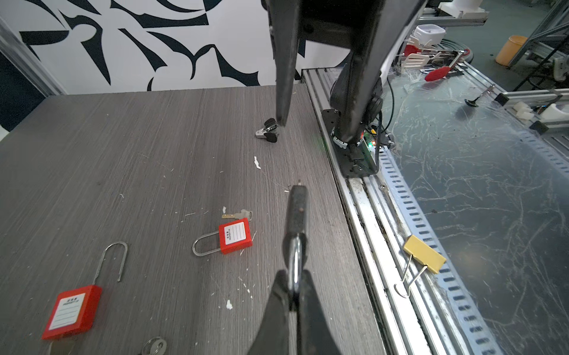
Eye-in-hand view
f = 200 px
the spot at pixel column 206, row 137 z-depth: 45.8 cm
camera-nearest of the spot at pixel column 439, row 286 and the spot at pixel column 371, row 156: The spot at pixel column 439, row 286
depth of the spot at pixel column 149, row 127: 47.4 cm
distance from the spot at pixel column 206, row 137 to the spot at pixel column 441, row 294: 50.1 cm
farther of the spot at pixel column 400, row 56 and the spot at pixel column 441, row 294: The spot at pixel column 400, row 56
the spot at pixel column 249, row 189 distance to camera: 37.8 cm
